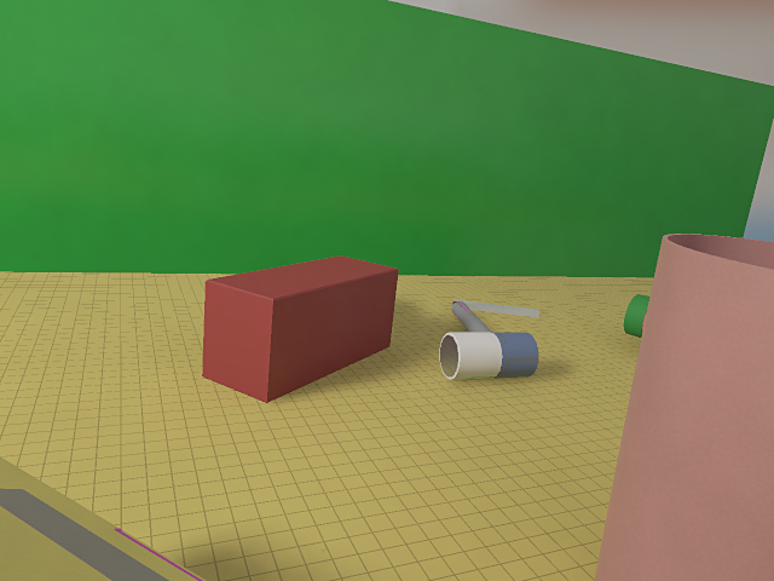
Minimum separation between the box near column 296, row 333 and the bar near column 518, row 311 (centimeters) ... 12.4 cm
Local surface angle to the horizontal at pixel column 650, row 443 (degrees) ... 89 deg
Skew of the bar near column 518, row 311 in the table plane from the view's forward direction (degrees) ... 88 deg
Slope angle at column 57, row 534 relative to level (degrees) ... 29 deg
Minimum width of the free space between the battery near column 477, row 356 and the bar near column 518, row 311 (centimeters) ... 12.3 cm
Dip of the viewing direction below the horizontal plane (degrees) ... 14 deg
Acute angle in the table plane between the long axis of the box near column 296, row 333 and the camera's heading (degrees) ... 30 deg
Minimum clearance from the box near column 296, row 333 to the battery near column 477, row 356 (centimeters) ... 3.8 cm
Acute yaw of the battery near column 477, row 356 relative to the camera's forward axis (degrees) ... 70 deg
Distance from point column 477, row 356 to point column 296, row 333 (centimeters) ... 10.0 cm
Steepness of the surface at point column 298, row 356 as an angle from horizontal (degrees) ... 90 deg
